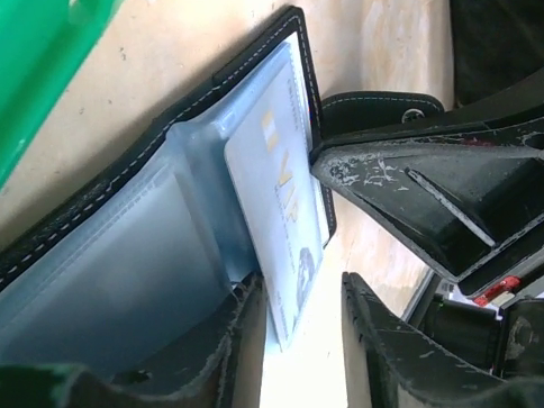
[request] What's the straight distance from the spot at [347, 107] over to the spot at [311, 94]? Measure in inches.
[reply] 0.9 inches
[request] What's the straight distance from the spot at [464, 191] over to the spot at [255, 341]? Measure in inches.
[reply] 4.4 inches
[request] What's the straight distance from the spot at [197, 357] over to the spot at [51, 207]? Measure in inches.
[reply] 1.7 inches
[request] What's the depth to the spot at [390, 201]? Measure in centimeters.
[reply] 19.1 centimeters
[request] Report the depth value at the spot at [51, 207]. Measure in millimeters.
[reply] 100 millimeters
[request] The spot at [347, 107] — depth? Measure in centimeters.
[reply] 19.9 centimeters
